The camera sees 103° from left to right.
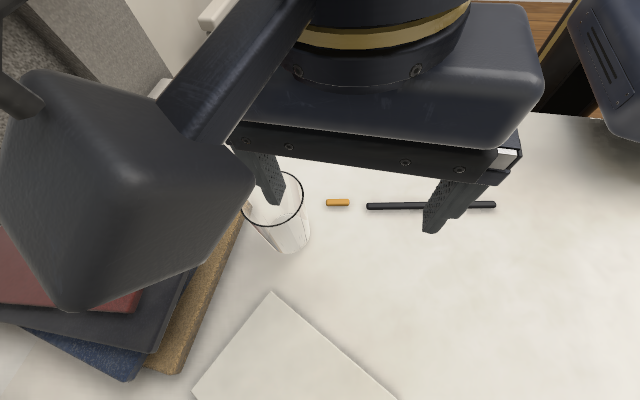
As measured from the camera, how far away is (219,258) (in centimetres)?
33.0

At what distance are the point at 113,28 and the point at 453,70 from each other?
622 millimetres

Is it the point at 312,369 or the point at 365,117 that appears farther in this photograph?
the point at 312,369

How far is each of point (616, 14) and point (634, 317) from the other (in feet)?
1.351

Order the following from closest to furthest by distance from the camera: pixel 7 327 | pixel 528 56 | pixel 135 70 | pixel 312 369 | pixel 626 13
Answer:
pixel 528 56
pixel 312 369
pixel 7 327
pixel 626 13
pixel 135 70

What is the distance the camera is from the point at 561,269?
312 millimetres

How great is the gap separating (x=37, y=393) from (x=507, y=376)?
1.709 feet

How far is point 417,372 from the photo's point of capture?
0.273 m

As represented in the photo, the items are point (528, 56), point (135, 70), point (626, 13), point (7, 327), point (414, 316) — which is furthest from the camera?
point (135, 70)

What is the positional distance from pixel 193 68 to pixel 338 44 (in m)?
0.035

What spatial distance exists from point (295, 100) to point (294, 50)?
0.072ft

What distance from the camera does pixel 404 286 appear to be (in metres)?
0.317

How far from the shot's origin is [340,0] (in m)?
0.050

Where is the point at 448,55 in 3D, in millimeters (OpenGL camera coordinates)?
(38, 43, -75)

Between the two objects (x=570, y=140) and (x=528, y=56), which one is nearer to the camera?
(x=528, y=56)

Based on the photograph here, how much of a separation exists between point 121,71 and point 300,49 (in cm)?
59.4

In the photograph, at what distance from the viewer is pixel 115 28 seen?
1.506 feet

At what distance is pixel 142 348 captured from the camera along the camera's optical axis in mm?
255

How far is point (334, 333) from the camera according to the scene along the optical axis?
0.297m

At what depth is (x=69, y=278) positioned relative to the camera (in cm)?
3.0

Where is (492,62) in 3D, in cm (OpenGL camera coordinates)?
(4.9, 3.9, -7.2)

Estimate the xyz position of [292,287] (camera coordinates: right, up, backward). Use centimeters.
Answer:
(-3.5, -11.2, -32.6)

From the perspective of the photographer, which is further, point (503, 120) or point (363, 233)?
point (363, 233)
